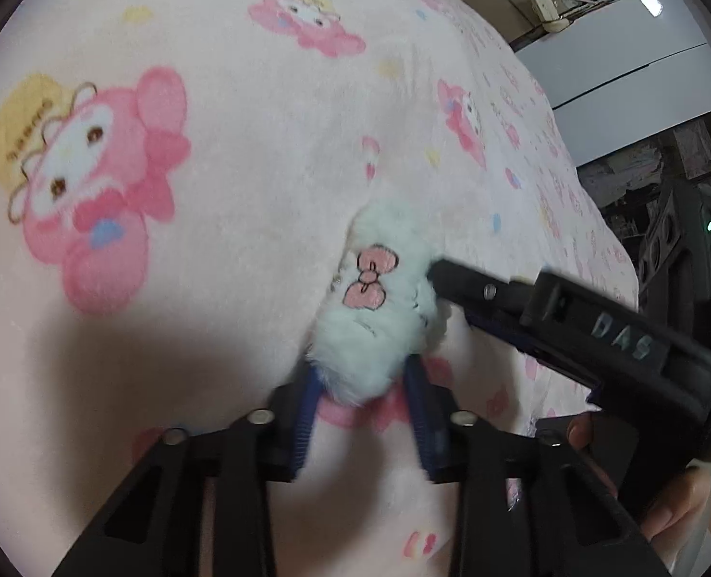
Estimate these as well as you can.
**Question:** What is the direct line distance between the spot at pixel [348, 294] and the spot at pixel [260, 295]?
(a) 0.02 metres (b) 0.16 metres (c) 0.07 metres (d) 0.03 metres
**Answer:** (d) 0.03 metres

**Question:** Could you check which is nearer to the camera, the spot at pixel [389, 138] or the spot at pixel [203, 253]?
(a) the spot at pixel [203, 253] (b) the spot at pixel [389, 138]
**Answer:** (a) the spot at pixel [203, 253]

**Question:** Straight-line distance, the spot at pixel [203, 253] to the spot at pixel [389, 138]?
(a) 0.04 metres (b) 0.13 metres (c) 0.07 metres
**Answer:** (b) 0.13 metres

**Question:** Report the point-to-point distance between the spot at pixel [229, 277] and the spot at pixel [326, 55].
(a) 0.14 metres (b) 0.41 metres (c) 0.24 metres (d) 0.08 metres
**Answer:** (a) 0.14 metres

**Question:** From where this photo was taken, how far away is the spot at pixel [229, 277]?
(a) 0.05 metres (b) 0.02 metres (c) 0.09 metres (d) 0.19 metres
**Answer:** (c) 0.09 metres

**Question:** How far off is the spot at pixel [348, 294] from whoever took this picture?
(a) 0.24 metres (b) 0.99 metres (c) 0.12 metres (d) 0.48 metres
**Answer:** (c) 0.12 metres

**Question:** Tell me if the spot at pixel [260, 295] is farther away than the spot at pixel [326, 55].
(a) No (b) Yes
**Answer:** (a) No

